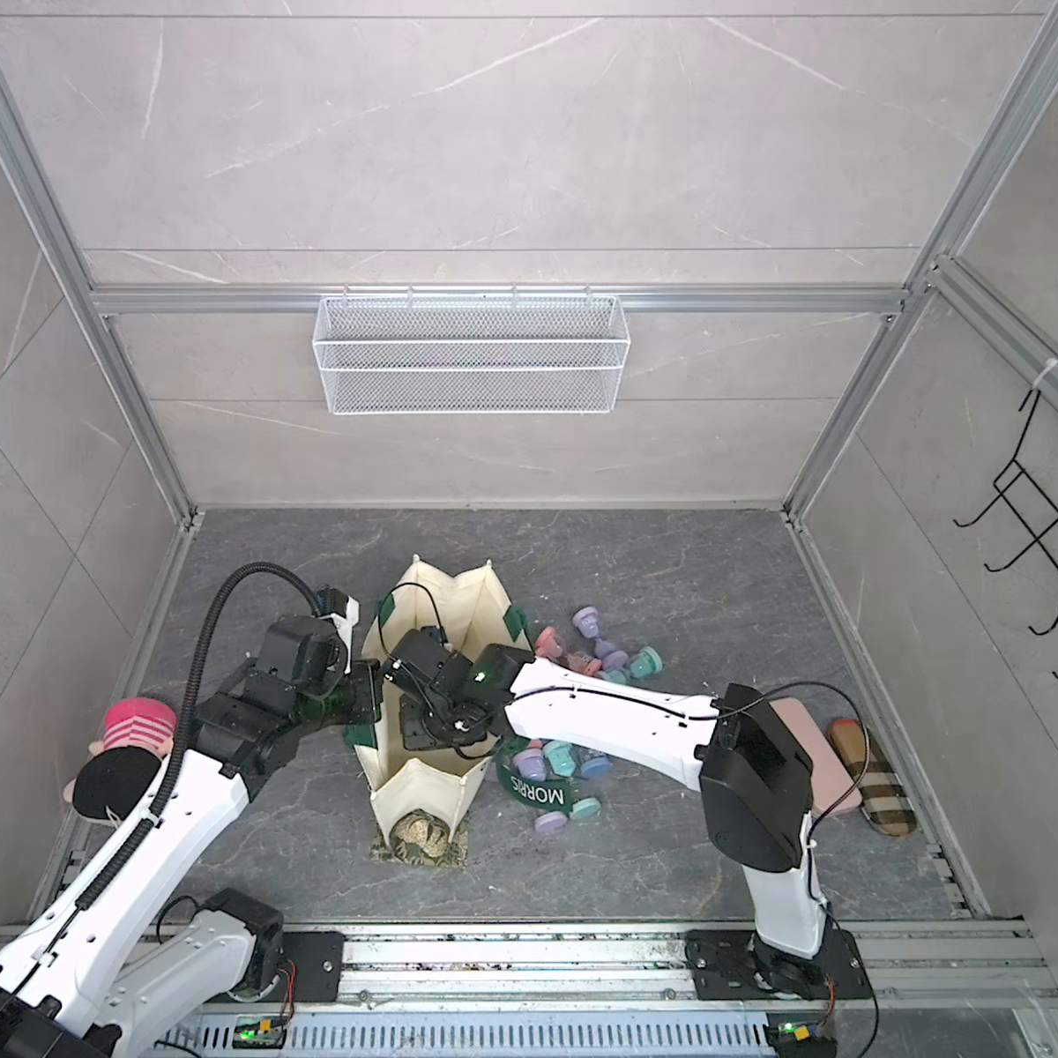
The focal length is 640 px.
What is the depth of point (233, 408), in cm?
110.1
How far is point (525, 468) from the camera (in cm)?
120.1
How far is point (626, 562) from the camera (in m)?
1.156
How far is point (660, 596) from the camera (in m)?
1.106
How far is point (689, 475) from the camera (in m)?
1.217
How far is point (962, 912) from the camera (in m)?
0.813
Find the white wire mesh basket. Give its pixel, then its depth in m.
(577, 357), 0.911 m
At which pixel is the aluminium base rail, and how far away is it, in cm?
(381, 987), 74.3 cm
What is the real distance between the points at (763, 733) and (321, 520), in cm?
90.3
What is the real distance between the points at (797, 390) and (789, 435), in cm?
10.3
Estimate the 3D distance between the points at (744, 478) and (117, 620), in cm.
114.9
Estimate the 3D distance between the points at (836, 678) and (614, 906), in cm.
50.8
